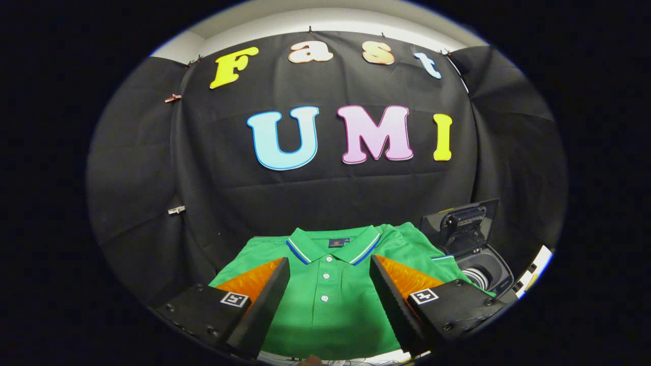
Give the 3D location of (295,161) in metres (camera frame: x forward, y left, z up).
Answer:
(0.695, 0.144, 0.140)

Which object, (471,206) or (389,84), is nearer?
(471,206)

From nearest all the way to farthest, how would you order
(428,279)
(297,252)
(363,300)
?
(428,279), (363,300), (297,252)

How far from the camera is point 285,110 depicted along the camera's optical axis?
62.8cm

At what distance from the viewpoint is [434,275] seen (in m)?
0.156

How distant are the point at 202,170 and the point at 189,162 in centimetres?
10.2

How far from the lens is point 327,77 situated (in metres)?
0.607

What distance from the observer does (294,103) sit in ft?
2.054

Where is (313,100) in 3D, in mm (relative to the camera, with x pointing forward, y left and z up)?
(635, 68, 454)

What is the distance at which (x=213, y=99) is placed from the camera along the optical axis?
0.550 meters

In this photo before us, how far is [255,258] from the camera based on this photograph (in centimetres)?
24.5

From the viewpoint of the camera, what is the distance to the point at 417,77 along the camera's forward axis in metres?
0.623

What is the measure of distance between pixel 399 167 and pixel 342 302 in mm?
739

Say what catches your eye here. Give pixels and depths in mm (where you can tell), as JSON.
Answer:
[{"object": "black cloth wall", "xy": [325, 193], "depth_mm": 759}, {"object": "washing machine", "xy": [482, 274]}, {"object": "green polo shirt", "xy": [330, 284], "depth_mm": 186}]

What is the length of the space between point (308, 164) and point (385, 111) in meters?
0.468

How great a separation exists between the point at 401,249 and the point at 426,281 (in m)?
0.157

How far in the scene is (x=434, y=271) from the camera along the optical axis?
0.161 meters

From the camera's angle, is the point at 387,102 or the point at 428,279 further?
the point at 387,102
